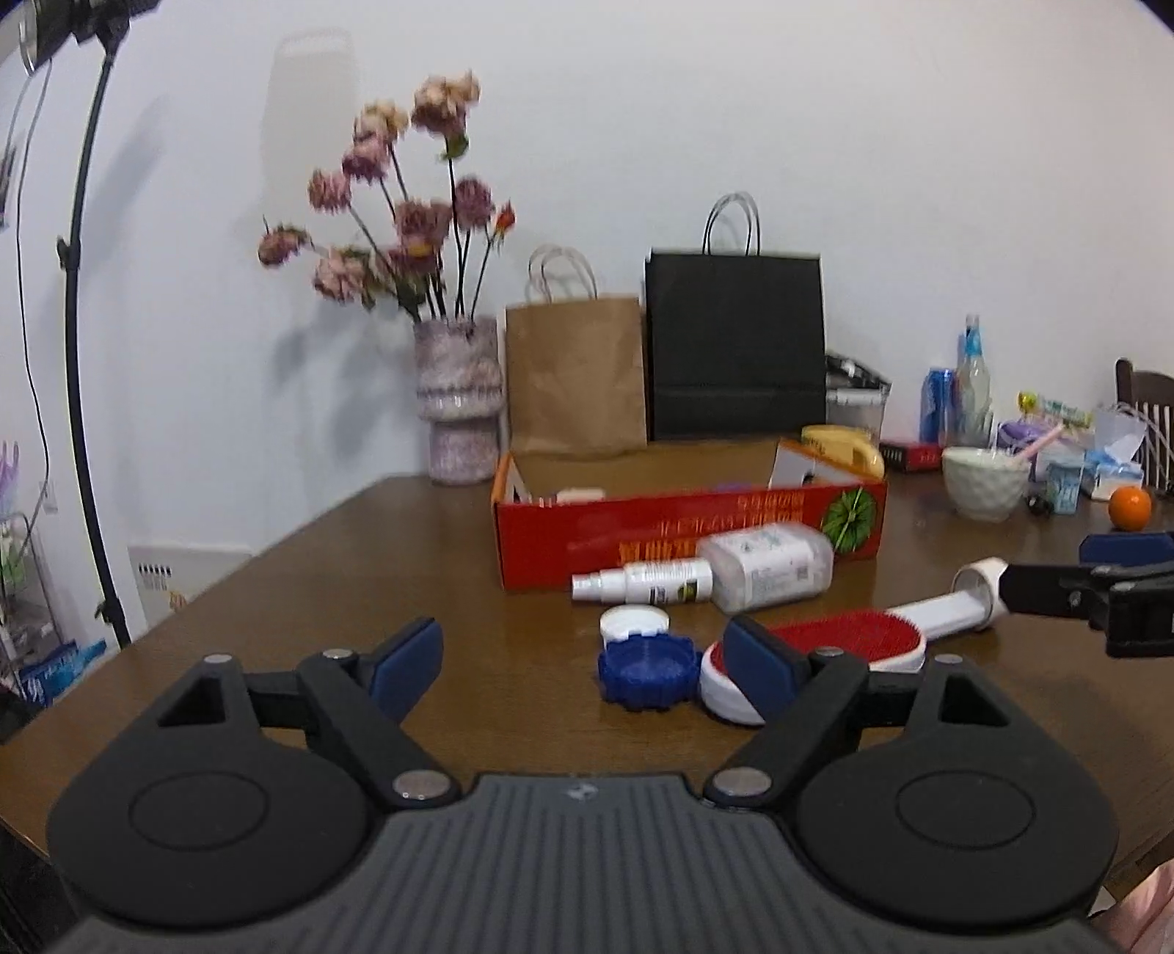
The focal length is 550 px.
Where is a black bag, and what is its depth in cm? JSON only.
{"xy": [735, 326], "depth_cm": 70.9}
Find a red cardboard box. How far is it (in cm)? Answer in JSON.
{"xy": [621, 531], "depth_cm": 39.3}
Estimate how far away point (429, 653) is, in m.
0.129
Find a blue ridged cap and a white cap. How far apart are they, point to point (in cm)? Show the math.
Blue ridged cap: at (642, 671), depth ≈ 25.6 cm
White cap: at (625, 621), depth ≈ 31.5 cm
Gap in the image plane ≈ 1.2 cm
Depth gap = 31.5 − 25.6 = 5.9 cm
Total distance = √(gap in the image plane² + depth gap²) = √(1.2² + 5.9²) = 6.0 cm
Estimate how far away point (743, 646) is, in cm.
12.5
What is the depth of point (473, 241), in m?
0.800
